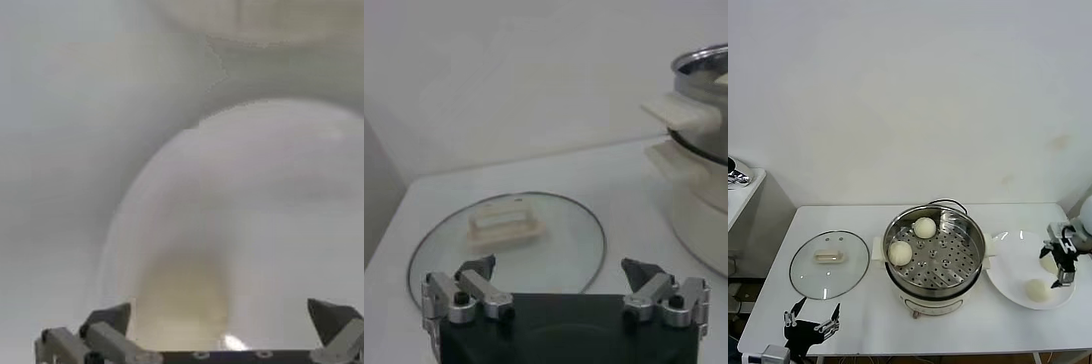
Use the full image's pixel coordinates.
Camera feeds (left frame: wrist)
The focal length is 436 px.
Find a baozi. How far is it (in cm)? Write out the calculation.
Location: (181, 297)
Endpoints: (131, 302), (228, 302)
Size in pixels = 228 − 131 = 97 px
True size ≈ 8.3 cm
Depth = focal length × true size ÷ size in pixels = 436 × 8.3 ÷ 97 = 37.3 cm
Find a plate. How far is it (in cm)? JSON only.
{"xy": [331, 210], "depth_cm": 38.0}
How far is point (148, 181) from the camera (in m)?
0.346
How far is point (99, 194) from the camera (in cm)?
36.2
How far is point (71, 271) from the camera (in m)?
0.361
